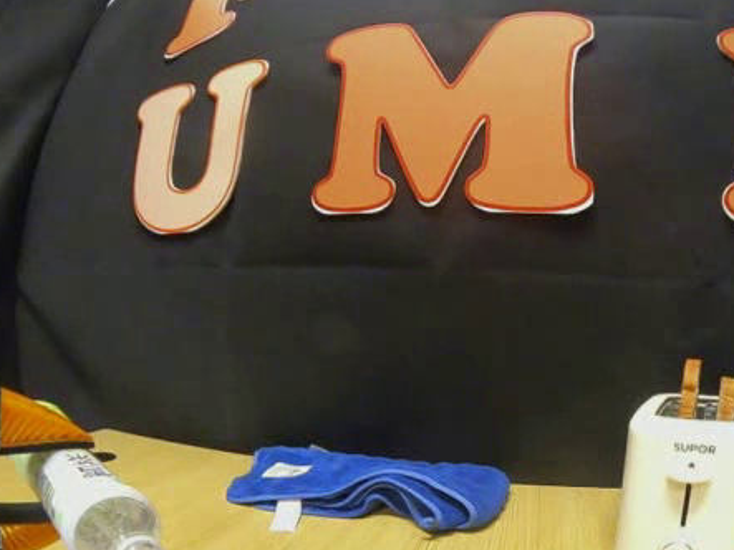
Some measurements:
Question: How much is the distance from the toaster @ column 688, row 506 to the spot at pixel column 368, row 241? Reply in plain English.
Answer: Straight-line distance, the toaster @ column 688, row 506 to the spot at pixel column 368, row 241: 47.0 centimeters.

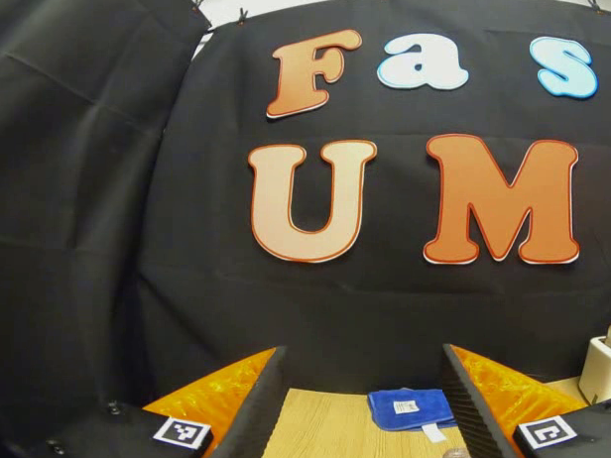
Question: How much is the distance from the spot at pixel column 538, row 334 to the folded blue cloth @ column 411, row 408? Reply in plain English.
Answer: Straight-line distance, the spot at pixel column 538, row 334 to the folded blue cloth @ column 411, row 408: 32.3 centimeters.

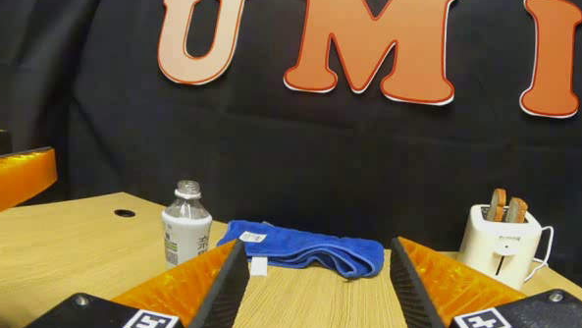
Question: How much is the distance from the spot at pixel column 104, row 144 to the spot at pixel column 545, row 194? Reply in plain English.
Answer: Straight-line distance, the spot at pixel column 104, row 144 to the spot at pixel column 545, row 194: 113.6 centimeters.

